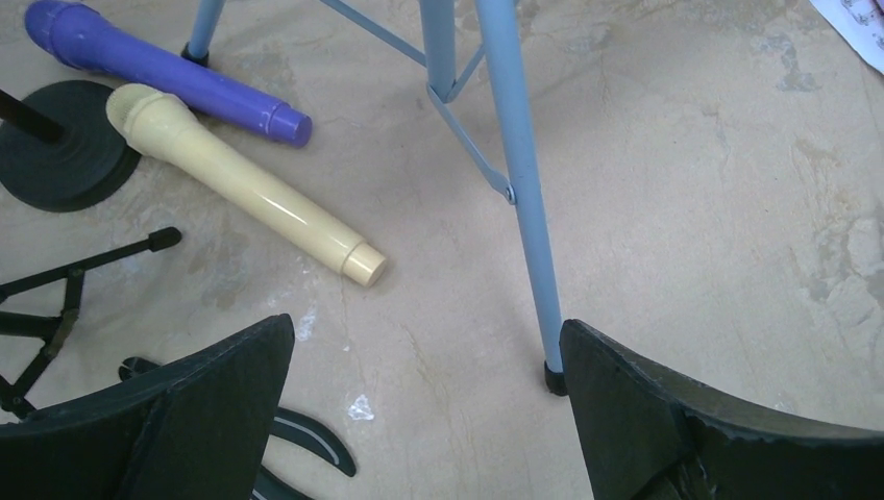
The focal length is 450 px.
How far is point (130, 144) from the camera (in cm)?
32.3
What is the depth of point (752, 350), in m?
0.305
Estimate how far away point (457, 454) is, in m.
0.294
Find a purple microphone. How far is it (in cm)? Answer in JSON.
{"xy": [69, 28], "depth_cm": 33.7}
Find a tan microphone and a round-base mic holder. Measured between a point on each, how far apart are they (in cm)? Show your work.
Tan microphone: at (151, 119), depth ≈ 31.6 cm
Round-base mic holder: at (69, 160), depth ≈ 33.7 cm
Offset in the image plane ≈ 8.1 cm
Depth offset = 33.7 - 31.6 = 2.1 cm
Distance = √(offset in the image plane² + depth offset²) = √(8.1² + 2.1²) = 8.4 cm
